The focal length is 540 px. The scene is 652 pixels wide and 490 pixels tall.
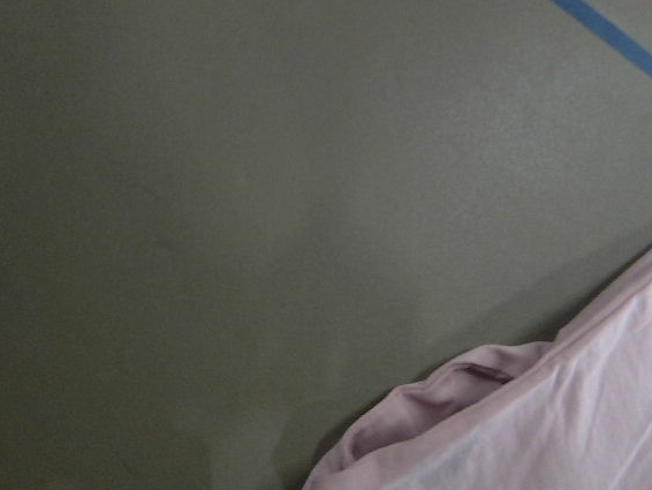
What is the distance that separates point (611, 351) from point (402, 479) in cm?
9.6

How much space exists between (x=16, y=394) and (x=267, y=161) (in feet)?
0.328

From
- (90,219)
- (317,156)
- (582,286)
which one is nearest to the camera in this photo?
(90,219)

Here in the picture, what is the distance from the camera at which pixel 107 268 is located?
6.35 inches

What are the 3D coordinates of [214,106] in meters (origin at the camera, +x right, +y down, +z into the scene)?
(-0.036, -0.045, 0.175)

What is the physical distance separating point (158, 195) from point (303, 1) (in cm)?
8.4

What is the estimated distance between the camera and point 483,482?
0.183 meters

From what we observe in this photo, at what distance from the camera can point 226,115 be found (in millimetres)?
175

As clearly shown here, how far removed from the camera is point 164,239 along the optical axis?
166mm

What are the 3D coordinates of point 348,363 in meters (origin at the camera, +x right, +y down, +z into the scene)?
(0.007, 0.039, 0.177)

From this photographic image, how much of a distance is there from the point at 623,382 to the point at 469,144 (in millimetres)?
109

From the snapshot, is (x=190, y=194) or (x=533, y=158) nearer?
(x=190, y=194)

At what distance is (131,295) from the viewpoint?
0.162m

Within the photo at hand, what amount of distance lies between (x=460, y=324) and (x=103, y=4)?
0.157 m

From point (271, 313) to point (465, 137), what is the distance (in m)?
0.096

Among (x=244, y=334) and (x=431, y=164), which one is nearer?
(x=244, y=334)

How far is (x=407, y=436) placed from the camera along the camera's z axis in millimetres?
178

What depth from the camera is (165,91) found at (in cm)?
17.1

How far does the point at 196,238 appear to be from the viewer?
16.9cm

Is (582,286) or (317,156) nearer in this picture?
(317,156)

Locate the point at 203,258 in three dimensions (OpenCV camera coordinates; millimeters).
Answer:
(-38, 4, 169)

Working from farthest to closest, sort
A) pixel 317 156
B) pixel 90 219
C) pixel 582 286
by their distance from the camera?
1. pixel 582 286
2. pixel 317 156
3. pixel 90 219

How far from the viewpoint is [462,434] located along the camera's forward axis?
18.1 centimetres
